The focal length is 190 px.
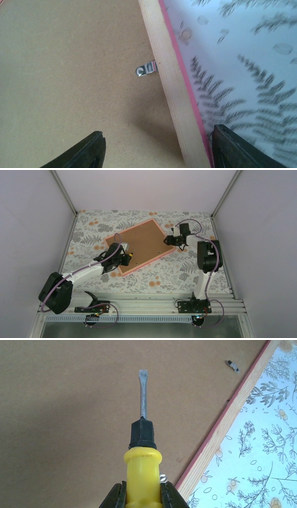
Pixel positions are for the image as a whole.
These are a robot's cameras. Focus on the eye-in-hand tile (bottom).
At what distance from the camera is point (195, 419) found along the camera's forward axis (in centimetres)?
21.7

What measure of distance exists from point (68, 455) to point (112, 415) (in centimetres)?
5.4

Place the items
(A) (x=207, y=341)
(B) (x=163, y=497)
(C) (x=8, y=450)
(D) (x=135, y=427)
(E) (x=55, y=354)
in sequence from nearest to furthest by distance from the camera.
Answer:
(B) (x=163, y=497) < (D) (x=135, y=427) < (C) (x=8, y=450) < (E) (x=55, y=354) < (A) (x=207, y=341)

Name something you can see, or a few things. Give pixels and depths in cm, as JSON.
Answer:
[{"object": "yellow screwdriver", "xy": [142, 459], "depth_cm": 8.8}]

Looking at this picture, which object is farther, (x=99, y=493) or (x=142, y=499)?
(x=99, y=493)

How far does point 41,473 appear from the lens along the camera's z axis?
0.478ft

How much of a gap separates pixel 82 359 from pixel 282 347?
13.21 inches

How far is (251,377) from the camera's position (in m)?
0.261

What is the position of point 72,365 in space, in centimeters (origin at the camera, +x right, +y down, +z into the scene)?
(-7.3, -5.6, 17.7)

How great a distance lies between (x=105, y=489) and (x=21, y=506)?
0.206ft

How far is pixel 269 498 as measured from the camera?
0.239 metres

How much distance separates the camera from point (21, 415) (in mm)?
151

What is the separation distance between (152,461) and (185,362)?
17.6cm

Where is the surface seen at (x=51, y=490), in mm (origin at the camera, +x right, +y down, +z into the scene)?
(-76, 52, 145)

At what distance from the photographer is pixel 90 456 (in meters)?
0.163

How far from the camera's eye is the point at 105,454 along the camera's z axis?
0.168 metres

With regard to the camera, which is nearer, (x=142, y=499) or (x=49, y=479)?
(x=142, y=499)

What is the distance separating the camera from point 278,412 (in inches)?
11.25
